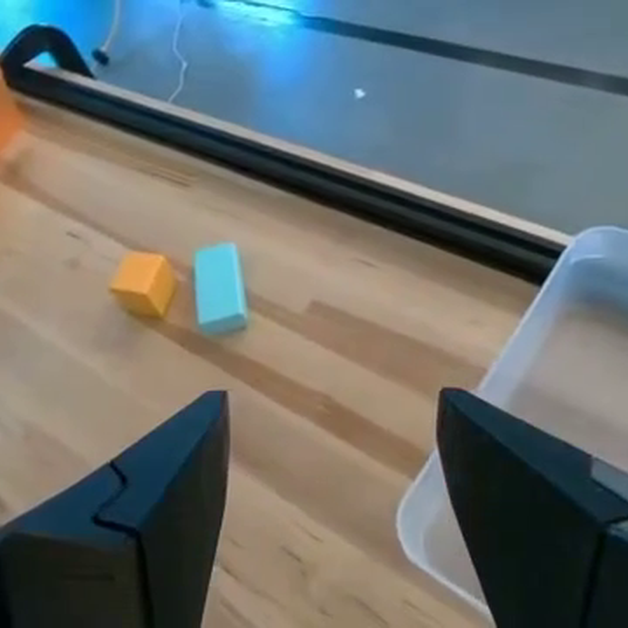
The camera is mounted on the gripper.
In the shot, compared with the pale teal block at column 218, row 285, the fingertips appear lower.
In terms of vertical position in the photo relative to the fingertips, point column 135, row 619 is further down.
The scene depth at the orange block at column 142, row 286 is 36.4 centimetres.
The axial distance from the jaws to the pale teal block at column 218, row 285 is 25.8 centimetres.
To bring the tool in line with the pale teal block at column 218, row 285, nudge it left.
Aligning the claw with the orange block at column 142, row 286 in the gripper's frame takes 10.3 centimetres left and 5.4 centimetres down.
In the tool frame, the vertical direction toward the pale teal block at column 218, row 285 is down.
